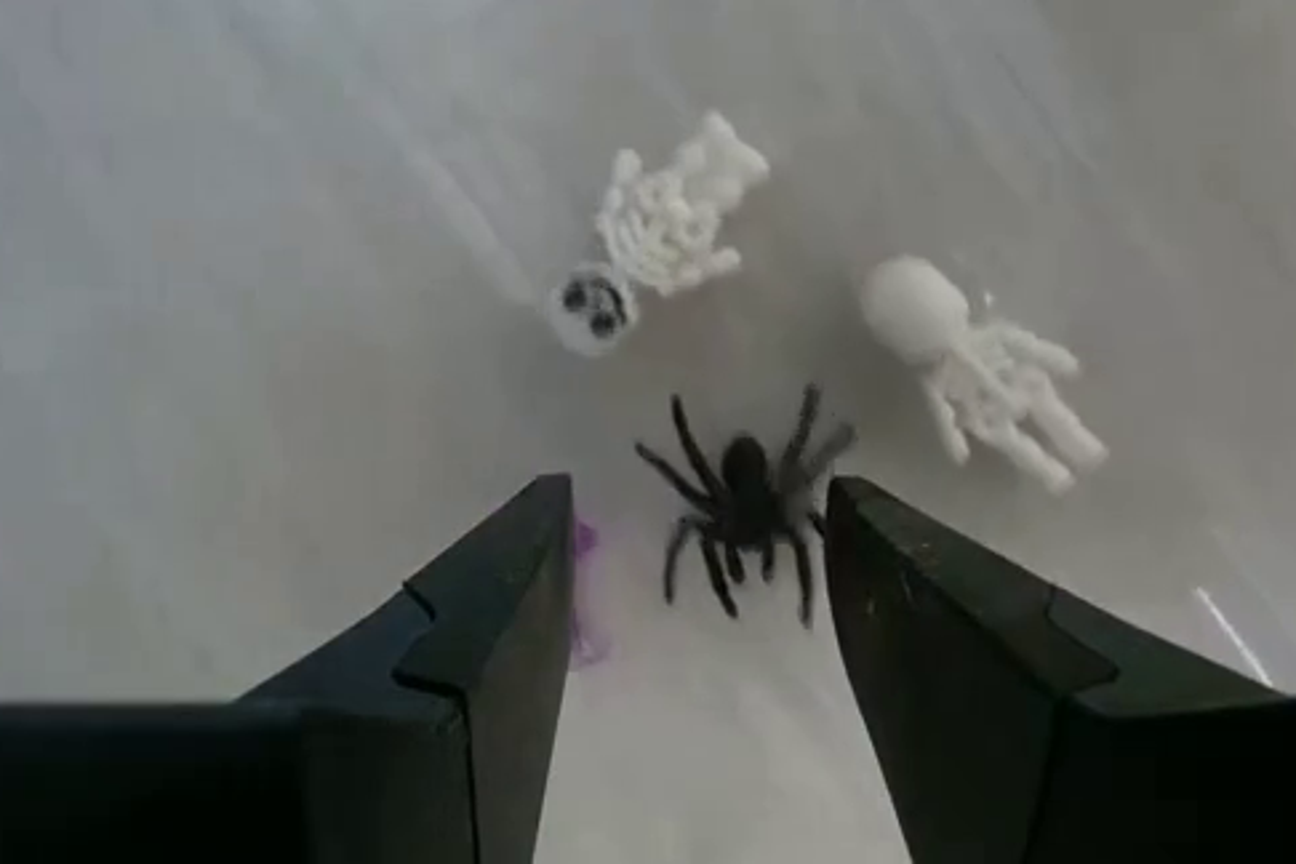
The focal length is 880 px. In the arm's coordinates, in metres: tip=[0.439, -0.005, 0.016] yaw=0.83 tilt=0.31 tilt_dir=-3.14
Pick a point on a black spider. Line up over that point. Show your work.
Black spider: at (742, 516)
Where the gripper would land: (740, 495)
Offset right in the picture ≈ 0.001 m
Offset up in the picture ≈ -0.004 m
Picture right, in the arm's axes = (cos(yaw), sin(yaw)) = (cos(0.83), sin(0.83)) = (0.675, 0.738)
Picture up, in the arm's axes = (-sin(yaw), cos(yaw)) = (-0.738, 0.675)
Move = offset right × picture right + offset up × picture up = 0.001 × (0.675, 0.738) + (-0.004) × (-0.738, 0.675) = (0.004, -0.002) m
Goal = tip + move = (0.439, -0.005) + (0.004, -0.002) = (0.443, -0.007) m
Length of the move = √(0.004² + (-0.002)²) = 0.004 m
Already lined up (within 0.02 m)? 0.004 < 0.02, so yes
